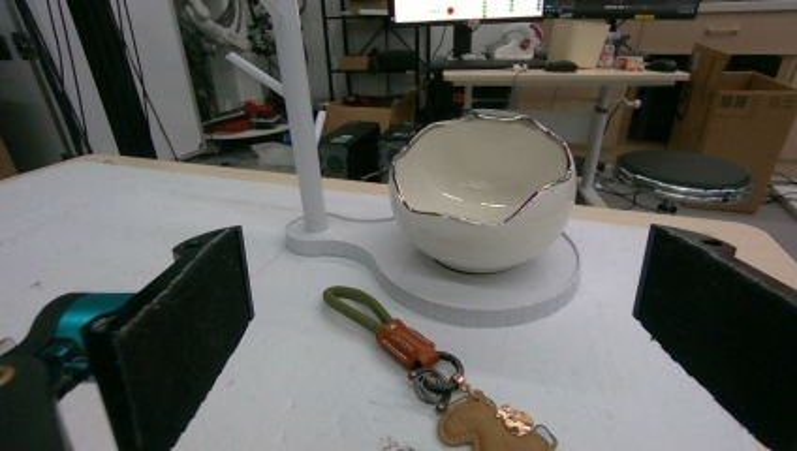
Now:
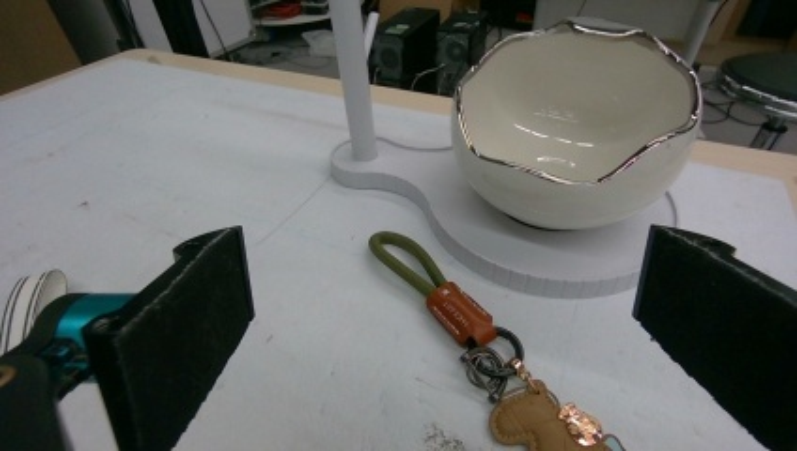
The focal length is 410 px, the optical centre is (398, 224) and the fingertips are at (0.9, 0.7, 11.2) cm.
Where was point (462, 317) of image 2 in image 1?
[408, 345]
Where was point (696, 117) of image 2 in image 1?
[570, 172]
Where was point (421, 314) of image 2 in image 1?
[373, 350]
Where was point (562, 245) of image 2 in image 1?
[489, 284]
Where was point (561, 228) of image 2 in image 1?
[486, 270]
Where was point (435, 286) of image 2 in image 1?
[383, 324]
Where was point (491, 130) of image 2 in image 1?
[424, 198]
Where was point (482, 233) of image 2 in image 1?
[422, 280]
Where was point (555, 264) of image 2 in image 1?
[484, 298]
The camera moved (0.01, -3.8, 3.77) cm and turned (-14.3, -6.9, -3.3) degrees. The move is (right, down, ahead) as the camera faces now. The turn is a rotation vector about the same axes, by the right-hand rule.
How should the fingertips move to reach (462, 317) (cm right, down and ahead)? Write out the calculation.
Same point in image 1: (408, 345)
Lens distortion: small
Corrected for the turn = (408, 345) rotated by (14.3, 6.9, 3.3) degrees = (453, 242)
Shift in y = 242 - 317 = -75 px
Pixels from centre = 242 - 224 = 18 px
Depth = (focal length × move down - pixels from centre × move ahead) / shift = (410 × (-3.8) - 18 × 3.77) / (-75) = (-1558 - 67.86) / (-75) = -1625.86 / (-75) = 21.7 cm
Right of the camera = (x - centre x) × depth / focal length = (462 - 398) × 21.7 / 410 = 3.4 cm
Down from the camera = (y - centre y) × depth / focal length = (317 - 224) × 21.7 / 410 = 4.9 cm
Offset = (right, down, depth) - fingertips = (3.4, 4.9, 21.7) - (0.9, 0.7, 11.2) = (2.5, 4.2, 10.5) cm
Between the fingers? no
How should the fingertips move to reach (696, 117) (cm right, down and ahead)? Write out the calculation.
Same point in image 1: (570, 172)
Lens distortion: small
Corrected for the turn = (570, 172) rotated by (14.3, 6.9, 3.3) degrees = (652, 68)
Shift in y = 68 - 117 = -49 px
Pixels from centre = 68 - 224 = -156 px
Depth = (focal length × move down - pixels from centre × move ahead) / shift = (410 × (-3.8) - (-156) × 3.77) / (-49) = (-1558 - (-588.12)) / (-49) = -969.88 / (-49) = 19.8 cm
Right of the camera ≈ 14.6 cm
Down from the camera ≈ -5.3 cm
Offset = (right, down, depth) - fingertips = (14.6, -5.3, 19.8) - (0.9, 0.7, 11.2) = (13.7, -6.0, 8.6) cm
Between the fingers? no
